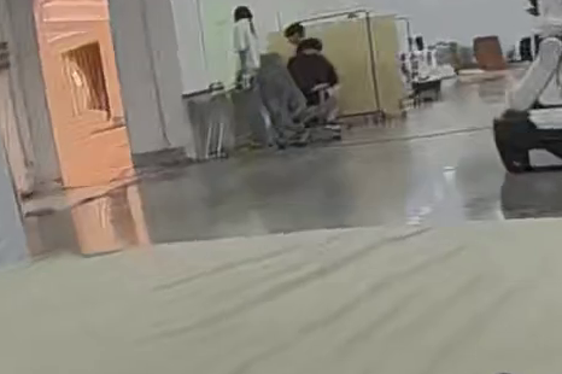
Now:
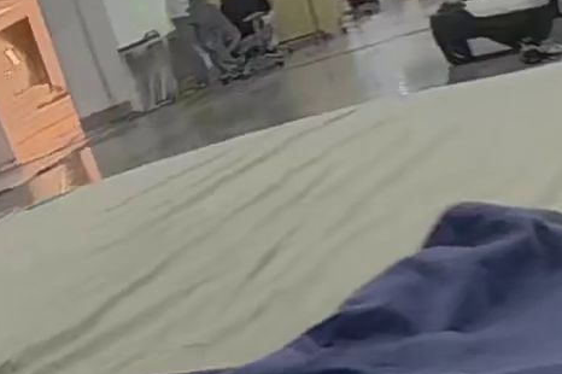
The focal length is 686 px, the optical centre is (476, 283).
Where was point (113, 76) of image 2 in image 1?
[172, 119]
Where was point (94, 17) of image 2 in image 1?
[163, 57]
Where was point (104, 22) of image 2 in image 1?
[172, 64]
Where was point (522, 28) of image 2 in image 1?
out of view
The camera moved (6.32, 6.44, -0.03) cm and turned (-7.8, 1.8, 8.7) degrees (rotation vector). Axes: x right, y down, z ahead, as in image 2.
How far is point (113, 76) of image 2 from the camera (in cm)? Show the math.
In image 1: (172, 119)
Lens distortion: too large to triangulate
Estimated depth ≈ 666.8 cm
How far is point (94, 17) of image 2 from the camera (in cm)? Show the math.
In image 1: (163, 57)
Lens distortion: too large to triangulate
Estimated depth ≈ 635.5 cm
